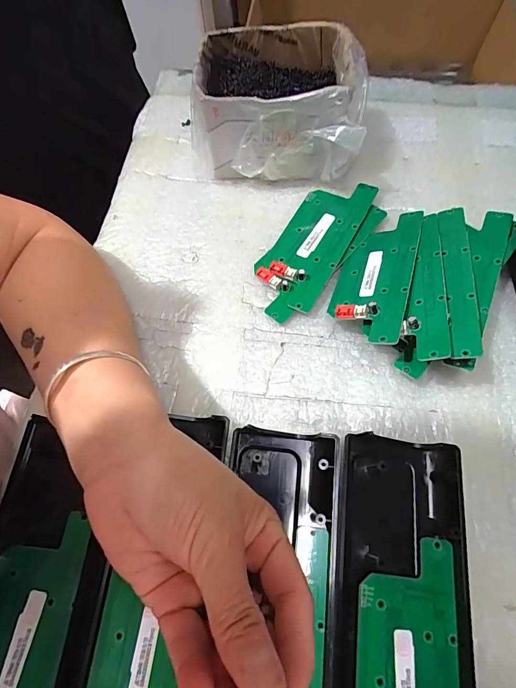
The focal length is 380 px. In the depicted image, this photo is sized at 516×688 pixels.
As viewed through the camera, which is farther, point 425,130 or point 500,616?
point 425,130

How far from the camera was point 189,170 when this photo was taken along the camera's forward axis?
36.3 centimetres

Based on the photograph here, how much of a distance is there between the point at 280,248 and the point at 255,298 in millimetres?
48

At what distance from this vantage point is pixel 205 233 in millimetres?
335

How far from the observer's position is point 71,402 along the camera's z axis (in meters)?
0.196

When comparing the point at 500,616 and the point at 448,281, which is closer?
the point at 500,616

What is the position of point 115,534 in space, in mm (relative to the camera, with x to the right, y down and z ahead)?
(-64, 85, 171)

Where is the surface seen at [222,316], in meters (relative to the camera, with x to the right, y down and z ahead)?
(-0.028, -0.021, 0.300)

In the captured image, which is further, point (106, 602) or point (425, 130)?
point (425, 130)

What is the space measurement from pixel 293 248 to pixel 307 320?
6.4 cm

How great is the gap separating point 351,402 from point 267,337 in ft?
0.256

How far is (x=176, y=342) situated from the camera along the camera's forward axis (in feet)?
0.961

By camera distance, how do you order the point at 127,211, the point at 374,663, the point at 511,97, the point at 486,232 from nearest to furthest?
1. the point at 374,663
2. the point at 486,232
3. the point at 127,211
4. the point at 511,97

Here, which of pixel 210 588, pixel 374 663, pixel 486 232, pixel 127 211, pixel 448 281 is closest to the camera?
pixel 210 588

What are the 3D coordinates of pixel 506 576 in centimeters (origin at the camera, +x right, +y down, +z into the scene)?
(14.6, 13.6, 22.4)

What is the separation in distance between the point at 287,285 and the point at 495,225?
0.540ft

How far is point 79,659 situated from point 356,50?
1.519 ft

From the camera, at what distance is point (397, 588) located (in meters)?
0.213

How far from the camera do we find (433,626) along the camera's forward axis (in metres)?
0.207

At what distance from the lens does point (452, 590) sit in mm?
214

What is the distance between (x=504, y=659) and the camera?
20.7 cm

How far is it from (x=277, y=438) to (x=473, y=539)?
13.2 centimetres

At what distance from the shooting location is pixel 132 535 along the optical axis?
16.9cm
